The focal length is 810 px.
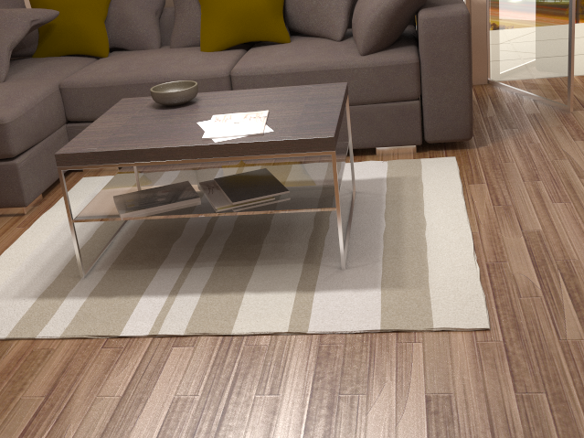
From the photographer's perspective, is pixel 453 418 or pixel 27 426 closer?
pixel 453 418

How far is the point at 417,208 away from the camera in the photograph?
3724 mm

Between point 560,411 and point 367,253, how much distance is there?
3.92 ft

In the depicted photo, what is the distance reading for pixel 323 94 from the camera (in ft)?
11.9

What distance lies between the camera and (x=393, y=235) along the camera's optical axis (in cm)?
348

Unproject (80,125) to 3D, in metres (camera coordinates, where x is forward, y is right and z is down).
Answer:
(4.62, -1.21, -0.54)

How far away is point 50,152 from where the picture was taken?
4431 millimetres

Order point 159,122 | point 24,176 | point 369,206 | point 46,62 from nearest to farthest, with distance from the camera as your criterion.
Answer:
point 159,122, point 369,206, point 24,176, point 46,62

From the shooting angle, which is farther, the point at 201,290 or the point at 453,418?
the point at 201,290

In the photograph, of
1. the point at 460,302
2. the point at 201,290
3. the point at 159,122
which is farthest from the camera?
the point at 159,122

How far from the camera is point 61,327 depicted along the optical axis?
3.01 meters

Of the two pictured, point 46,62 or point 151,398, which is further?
point 46,62

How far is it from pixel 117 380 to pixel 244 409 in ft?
1.57

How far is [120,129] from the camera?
3.42 meters

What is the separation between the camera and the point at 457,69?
4238 millimetres

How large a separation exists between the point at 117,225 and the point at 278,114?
105cm

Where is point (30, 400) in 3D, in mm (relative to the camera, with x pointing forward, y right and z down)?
(2602, -838, 582)

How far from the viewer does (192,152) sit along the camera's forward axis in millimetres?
3103

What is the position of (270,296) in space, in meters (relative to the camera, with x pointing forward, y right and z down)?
(3.07, -0.08, 0.29)

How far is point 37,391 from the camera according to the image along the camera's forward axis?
2.65 meters

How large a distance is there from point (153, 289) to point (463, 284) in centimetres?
120

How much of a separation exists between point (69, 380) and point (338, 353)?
2.93 feet

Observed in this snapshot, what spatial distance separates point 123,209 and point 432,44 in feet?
6.21
